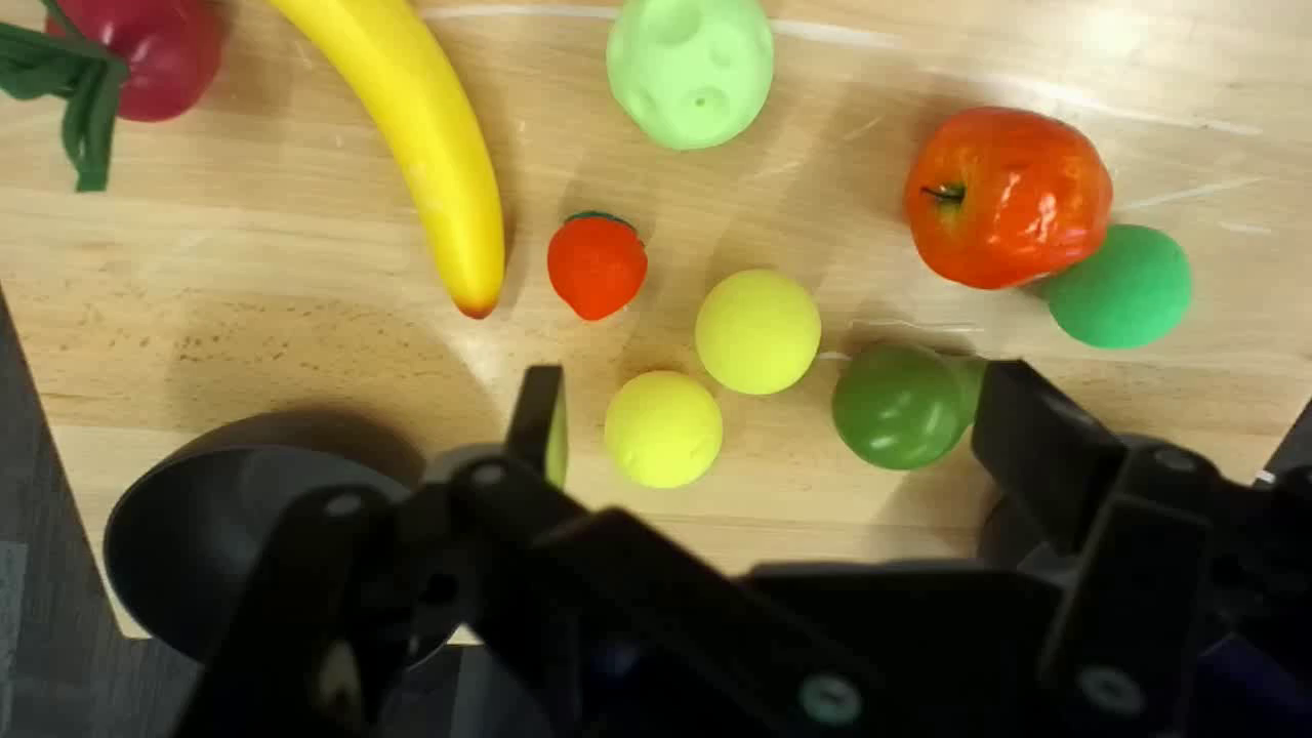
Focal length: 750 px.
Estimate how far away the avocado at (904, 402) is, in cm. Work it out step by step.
True size ≈ 6.4 cm
Opposite edges: (890, 469), (917, 346)
Size in pixels = √((917 − 890)² + (469 − 346)²) = 126 px
Distance from the camera = focal length × true size / size in pixels = 750 × 6.4 / 126 = 38.1 cm
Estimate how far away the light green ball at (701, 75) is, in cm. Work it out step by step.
True size ≈ 6.5 cm
Opposite edges: (607, 75), (773, 75)
Size in pixels = 773 − 607 = 166 px
Distance from the camera = focal length × true size / size in pixels = 750 × 6.5 / 166 = 29.4 cm
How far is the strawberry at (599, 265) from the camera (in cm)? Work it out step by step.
True size ≈ 4.4 cm
Opposite edges: (561, 225), (632, 299)
Size in pixels = √((632 − 561)² + (299 − 225)²) = 103 px
Distance from the camera = focal length × true size / size in pixels = 750 × 4.4 / 103 = 32.0 cm
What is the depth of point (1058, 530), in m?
0.130
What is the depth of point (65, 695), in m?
1.529
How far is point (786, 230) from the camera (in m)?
0.357
